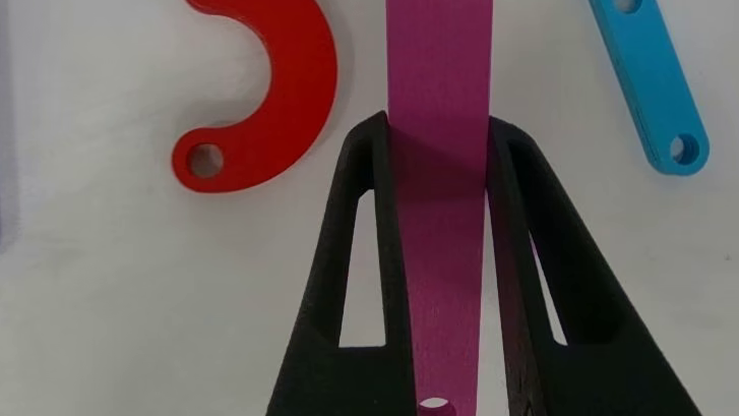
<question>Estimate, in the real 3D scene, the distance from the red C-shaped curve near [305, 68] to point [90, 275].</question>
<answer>Approx. 8 centimetres</answer>
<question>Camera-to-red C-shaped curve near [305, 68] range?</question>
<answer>Approx. 18 centimetres</answer>
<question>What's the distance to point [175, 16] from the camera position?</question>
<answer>Approx. 18 centimetres</answer>
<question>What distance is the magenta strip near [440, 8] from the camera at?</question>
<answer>Approx. 11 centimetres</answer>
